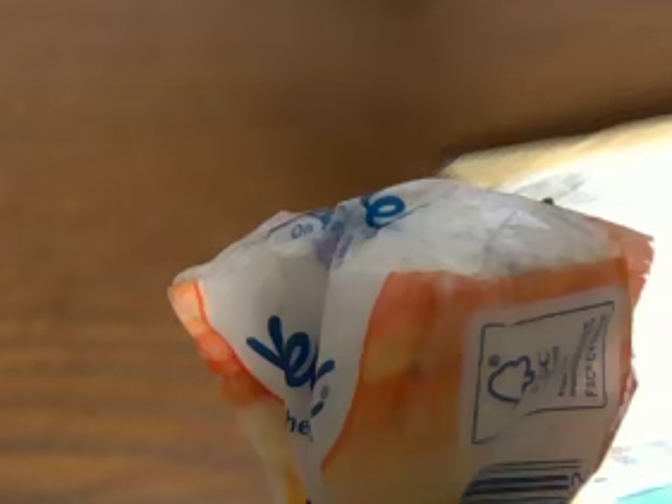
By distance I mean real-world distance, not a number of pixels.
What's the straight distance from pixel (x=53, y=462) over to pixel (x=374, y=44)? Write numbers in words.
=> twenty centimetres
Tell which is farther away: pixel (x=10, y=185) or pixel (x=496, y=488).
=> pixel (x=10, y=185)
camera to pixel (x=65, y=123) distance pls
Write numbers in words.
=> thirty-two centimetres
Going by depth from the camera, is pixel (x=53, y=462) the nearer one relative to pixel (x=658, y=10)?
=> yes
Not the pixel distance, the real one: how far is pixel (x=658, y=10) from pixel (x=496, y=488)? Write numbers in words.
=> thirty-two centimetres
distance camera pixel (x=374, y=44)
Write numbers in words.
=> thirty-three centimetres
